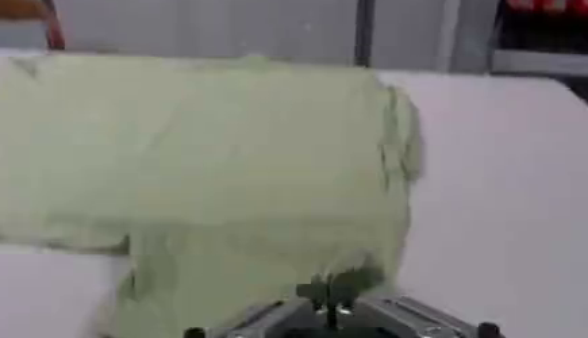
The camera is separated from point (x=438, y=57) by 1663 mm.
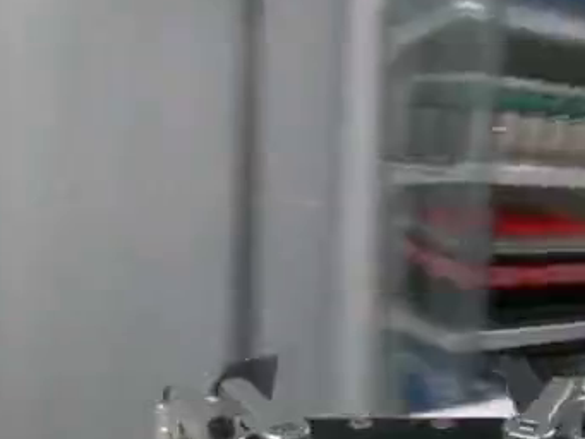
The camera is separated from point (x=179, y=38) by 1544 mm.
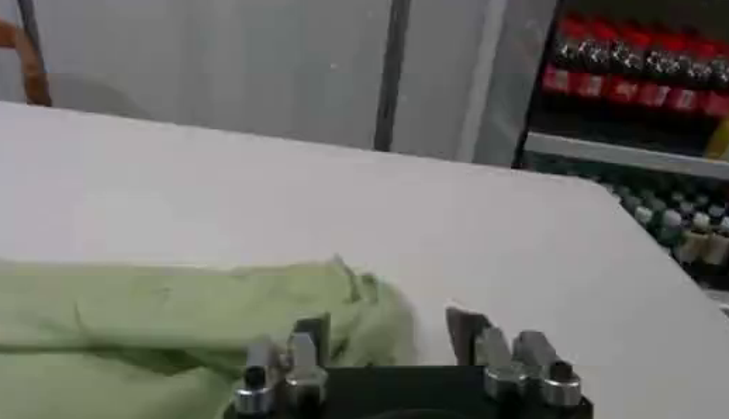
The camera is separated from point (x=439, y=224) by 474 mm.
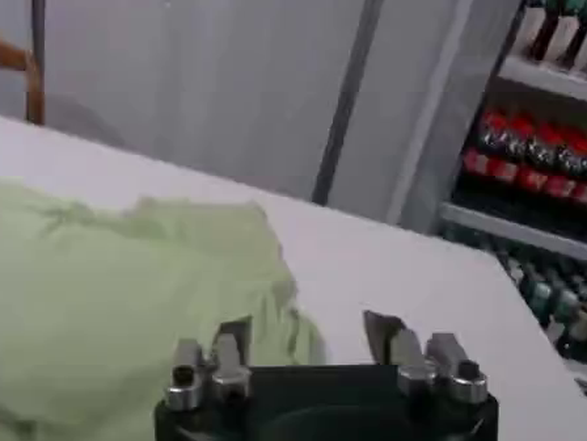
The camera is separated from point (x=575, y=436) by 361 mm.
